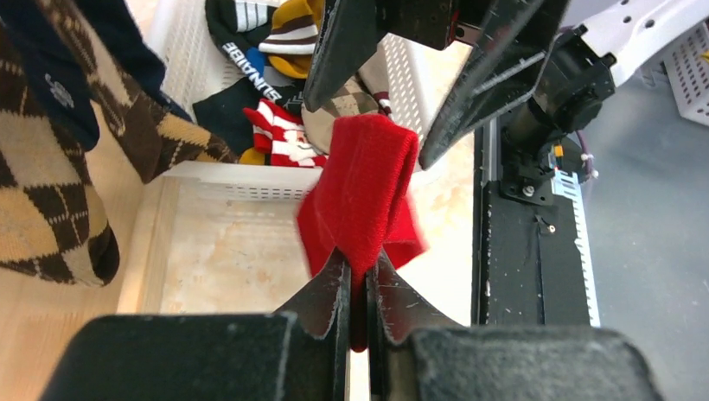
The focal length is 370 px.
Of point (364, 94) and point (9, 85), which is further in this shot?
point (364, 94)

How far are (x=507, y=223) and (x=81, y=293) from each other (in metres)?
0.427

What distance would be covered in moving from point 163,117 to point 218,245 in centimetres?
16.8

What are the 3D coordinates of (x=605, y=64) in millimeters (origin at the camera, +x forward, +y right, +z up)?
(363, 248, 135)

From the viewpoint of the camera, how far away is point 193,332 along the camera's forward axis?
33 millimetres

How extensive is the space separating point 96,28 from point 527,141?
44.6 centimetres

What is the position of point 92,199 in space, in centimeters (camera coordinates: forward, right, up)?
(20.6, -14.4, 0.1)

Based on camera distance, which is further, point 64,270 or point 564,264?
point 564,264

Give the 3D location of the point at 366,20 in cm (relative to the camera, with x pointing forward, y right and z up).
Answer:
(20.1, 0.6, 9.7)

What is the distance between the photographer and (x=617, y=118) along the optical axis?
58.5 cm

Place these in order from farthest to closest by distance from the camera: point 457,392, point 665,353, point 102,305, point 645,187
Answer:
1. point 645,187
2. point 665,353
3. point 102,305
4. point 457,392

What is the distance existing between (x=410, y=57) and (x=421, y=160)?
0.896 feet

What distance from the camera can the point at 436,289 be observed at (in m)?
0.378

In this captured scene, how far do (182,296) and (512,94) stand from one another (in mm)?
303

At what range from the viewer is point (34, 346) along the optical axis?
28.3 cm

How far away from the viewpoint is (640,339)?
389mm

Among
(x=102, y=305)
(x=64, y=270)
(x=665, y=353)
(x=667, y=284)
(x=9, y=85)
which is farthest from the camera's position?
(x=667, y=284)

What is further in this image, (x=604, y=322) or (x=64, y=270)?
(x=604, y=322)

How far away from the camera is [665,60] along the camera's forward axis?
677mm

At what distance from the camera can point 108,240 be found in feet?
0.758

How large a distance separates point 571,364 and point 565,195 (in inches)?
20.17

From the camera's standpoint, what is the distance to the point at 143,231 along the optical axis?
297 mm

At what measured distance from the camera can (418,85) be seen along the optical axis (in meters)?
0.378
